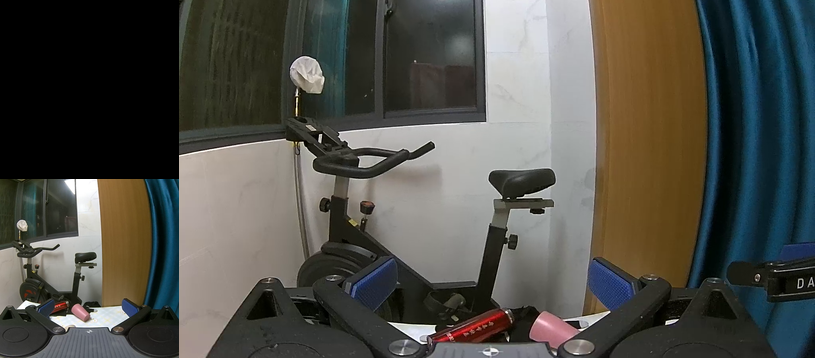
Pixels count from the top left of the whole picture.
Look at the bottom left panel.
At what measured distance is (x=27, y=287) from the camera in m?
1.062

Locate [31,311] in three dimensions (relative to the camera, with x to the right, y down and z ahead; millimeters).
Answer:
(-50, 36, 73)

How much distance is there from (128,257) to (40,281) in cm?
92.4

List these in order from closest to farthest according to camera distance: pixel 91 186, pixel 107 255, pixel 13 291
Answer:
pixel 107 255 → pixel 91 186 → pixel 13 291

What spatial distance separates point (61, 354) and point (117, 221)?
0.597 meters

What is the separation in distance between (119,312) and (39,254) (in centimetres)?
117.6

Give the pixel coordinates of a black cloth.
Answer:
(91, 305)

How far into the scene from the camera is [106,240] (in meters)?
0.556

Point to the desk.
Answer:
(107, 314)

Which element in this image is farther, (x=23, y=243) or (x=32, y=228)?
(x=32, y=228)

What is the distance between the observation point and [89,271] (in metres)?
1.249

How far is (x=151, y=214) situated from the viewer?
488mm

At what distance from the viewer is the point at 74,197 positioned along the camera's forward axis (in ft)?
3.611

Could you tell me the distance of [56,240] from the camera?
1.186 metres

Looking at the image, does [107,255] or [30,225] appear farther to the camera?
[30,225]

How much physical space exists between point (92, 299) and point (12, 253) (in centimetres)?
126.9

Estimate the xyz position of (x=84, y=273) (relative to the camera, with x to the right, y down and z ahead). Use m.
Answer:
(-0.058, 0.065, 1.259)

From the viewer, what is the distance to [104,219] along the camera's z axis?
1.714ft

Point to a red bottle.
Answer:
(61, 305)

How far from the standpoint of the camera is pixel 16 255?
1.170 meters

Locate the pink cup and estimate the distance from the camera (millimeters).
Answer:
(81,312), 541 millimeters
